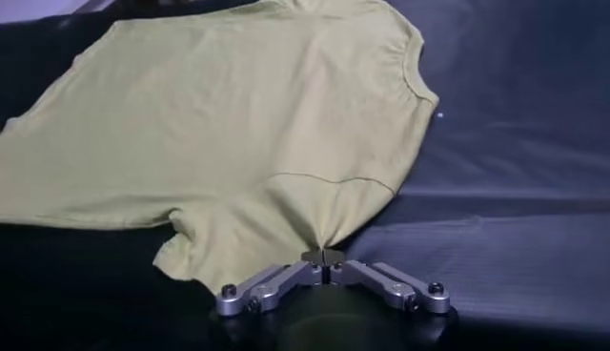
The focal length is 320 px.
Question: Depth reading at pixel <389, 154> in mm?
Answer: 316

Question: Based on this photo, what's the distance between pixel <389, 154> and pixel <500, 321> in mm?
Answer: 168

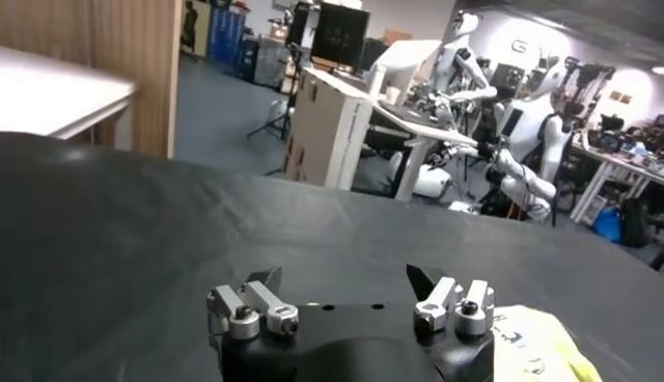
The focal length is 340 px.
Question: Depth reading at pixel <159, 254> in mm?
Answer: 352

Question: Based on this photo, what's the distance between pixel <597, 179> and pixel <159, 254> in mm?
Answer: 3909

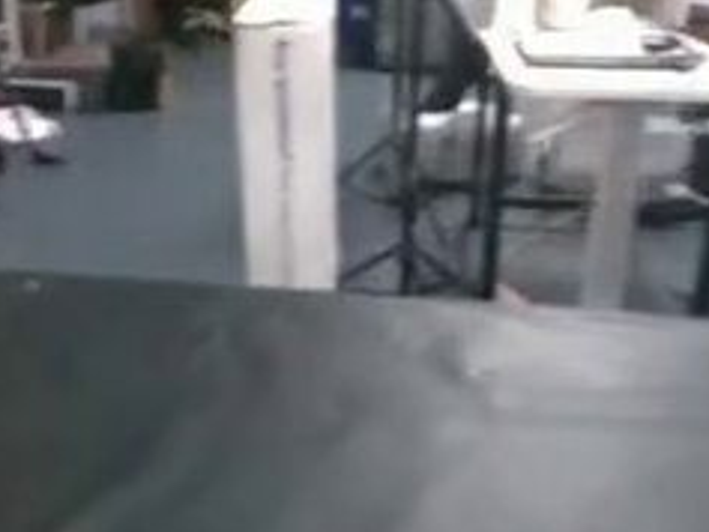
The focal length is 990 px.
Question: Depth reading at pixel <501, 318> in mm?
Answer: 586

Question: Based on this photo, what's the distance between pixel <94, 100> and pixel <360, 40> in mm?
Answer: 1981

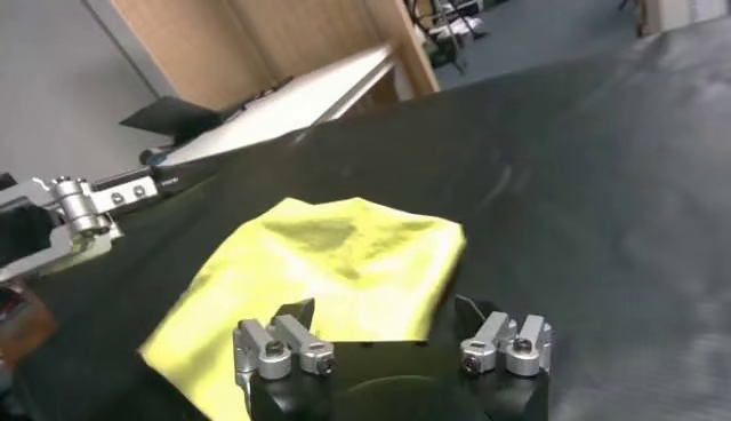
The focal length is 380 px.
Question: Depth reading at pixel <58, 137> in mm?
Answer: 3133

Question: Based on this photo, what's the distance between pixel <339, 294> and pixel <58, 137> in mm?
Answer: 3925

